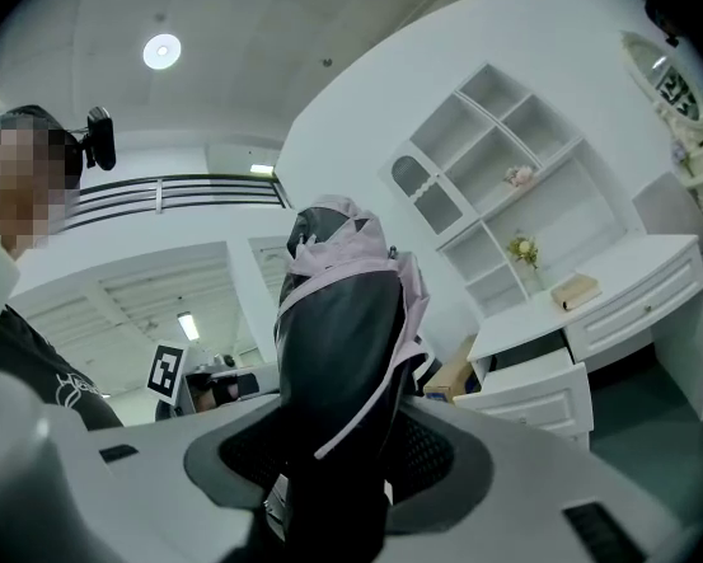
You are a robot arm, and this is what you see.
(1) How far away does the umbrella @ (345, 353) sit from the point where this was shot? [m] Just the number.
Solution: 0.080
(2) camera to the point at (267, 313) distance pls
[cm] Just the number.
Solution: 153.8
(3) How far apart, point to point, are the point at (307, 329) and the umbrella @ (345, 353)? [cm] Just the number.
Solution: 2.1
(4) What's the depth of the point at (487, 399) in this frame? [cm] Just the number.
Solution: 44.1
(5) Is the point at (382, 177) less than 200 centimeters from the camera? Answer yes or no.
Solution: yes
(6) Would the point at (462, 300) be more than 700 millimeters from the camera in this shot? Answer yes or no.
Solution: yes
